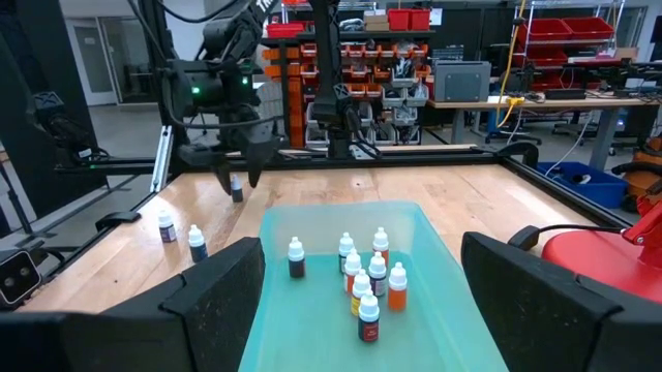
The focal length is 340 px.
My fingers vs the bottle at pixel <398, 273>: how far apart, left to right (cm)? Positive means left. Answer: -5.3
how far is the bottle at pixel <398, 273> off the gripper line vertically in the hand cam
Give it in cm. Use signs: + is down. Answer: 13.4
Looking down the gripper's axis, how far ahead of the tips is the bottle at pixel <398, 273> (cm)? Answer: 17.5
